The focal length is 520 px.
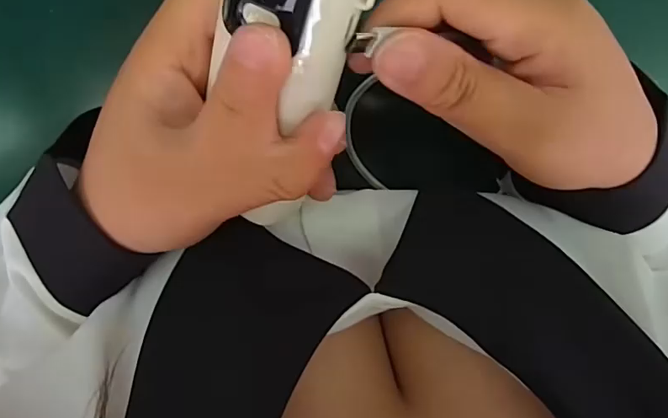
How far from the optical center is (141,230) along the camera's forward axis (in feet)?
0.534

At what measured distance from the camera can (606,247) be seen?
0.638 feet

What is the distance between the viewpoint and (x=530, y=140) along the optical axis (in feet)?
0.470

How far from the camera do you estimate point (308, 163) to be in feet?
0.489

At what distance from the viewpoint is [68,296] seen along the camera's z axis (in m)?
0.188

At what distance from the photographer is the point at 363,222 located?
0.711 ft

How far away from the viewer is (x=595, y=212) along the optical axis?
7.78 inches

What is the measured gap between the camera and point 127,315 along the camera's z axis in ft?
0.608
